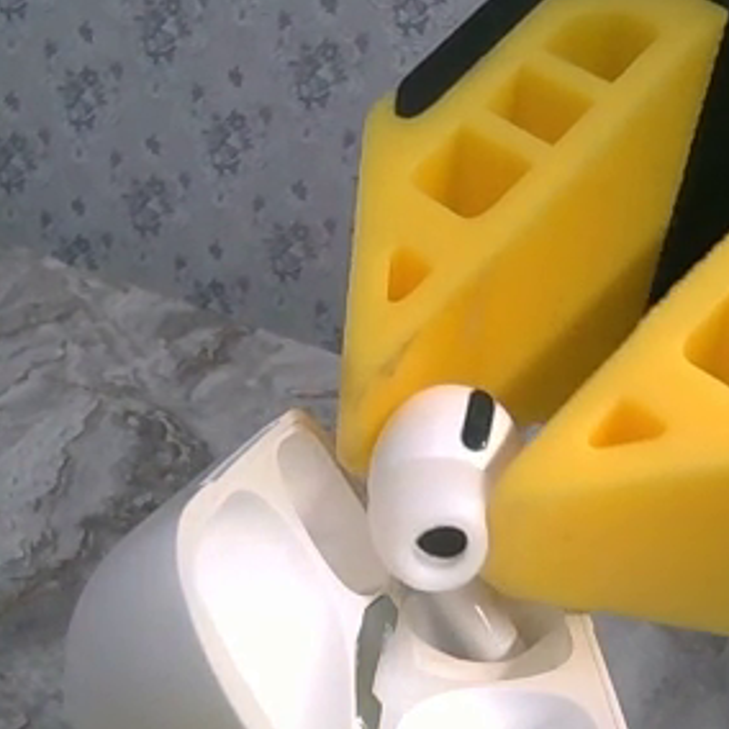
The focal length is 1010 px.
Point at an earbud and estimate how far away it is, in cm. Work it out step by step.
Location: (445, 445)
Opposite edges: (370, 469), (487, 501)
Size in the image = √((487 - 370)² + (501 - 469)²) = 121 px
Physical size ≈ 1.1 cm
Distance = focal length · physical size / size in the image = 1010 · 1.1 / 121 = 9.2 cm
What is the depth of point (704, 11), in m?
0.12
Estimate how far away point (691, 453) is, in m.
0.09
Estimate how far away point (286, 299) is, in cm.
76.2
